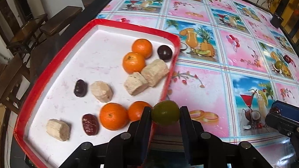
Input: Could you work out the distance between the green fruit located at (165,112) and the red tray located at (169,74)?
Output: 3.8 in
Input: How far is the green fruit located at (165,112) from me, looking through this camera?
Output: 4.4 in
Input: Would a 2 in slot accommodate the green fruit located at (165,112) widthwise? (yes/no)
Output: Yes
